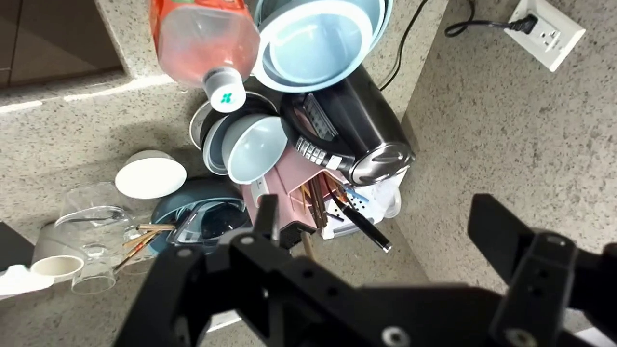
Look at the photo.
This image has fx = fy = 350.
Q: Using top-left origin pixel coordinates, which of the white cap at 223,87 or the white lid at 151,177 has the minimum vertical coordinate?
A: the white cap
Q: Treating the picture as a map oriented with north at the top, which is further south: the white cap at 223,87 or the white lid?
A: the white lid
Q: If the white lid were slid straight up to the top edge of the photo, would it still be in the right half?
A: no
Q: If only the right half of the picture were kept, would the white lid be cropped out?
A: yes
